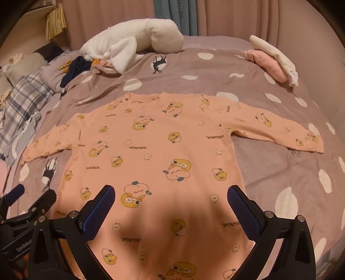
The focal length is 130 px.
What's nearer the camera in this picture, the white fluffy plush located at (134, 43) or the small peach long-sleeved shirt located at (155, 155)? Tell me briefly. The small peach long-sleeved shirt is closest.
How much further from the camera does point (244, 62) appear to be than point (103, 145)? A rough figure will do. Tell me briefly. The gap is 171 millimeters.
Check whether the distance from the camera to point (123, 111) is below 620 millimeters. Yes.
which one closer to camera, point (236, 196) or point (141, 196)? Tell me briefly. Point (236, 196).
